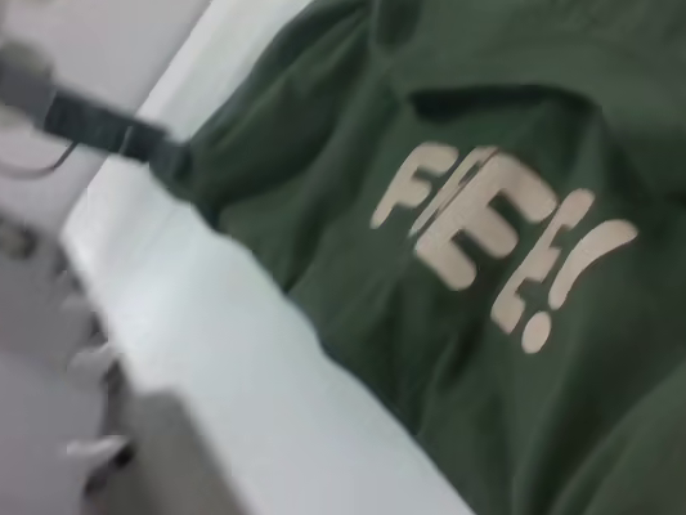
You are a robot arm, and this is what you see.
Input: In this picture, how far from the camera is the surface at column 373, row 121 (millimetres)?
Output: 411 millimetres
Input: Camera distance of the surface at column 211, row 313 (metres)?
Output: 0.470 metres
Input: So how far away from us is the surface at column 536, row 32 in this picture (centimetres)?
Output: 34.8 centimetres
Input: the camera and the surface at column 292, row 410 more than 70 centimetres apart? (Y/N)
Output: N
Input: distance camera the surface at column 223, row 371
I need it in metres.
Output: 0.422 metres
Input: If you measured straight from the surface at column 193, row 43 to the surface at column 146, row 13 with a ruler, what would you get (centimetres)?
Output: 6.3 centimetres
